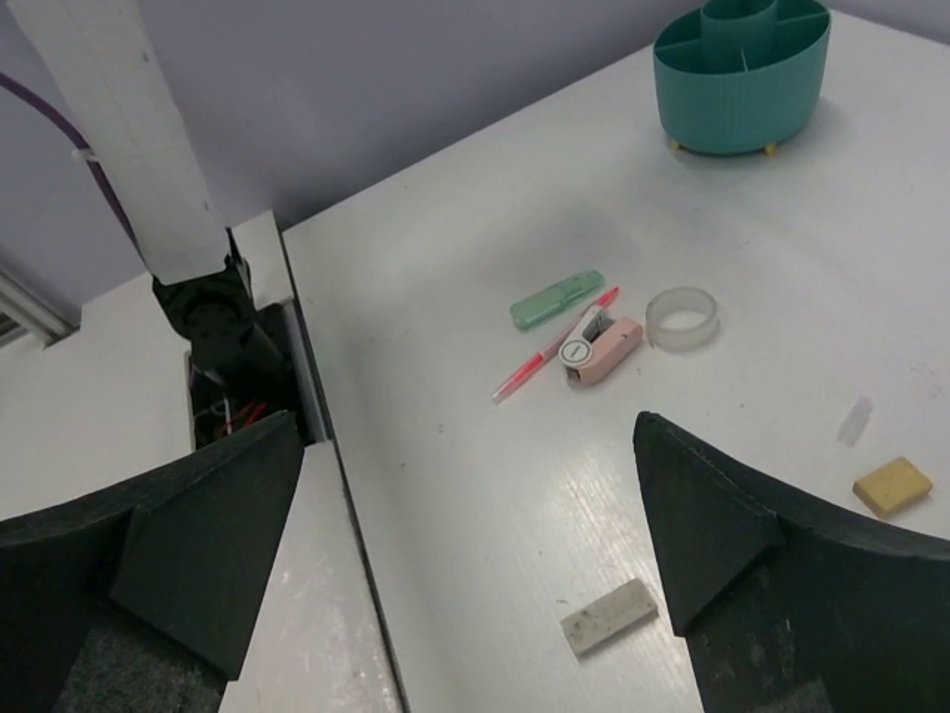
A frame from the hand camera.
Please, the length of the grey rectangular block?
A. 11.1 cm
B. 5.4 cm
B. 5.4 cm
Estimate depth: the grey rectangular block.
A. 33.1 cm
B. 242.5 cm
C. 124.9 cm
D. 64.3 cm
A. 33.1 cm
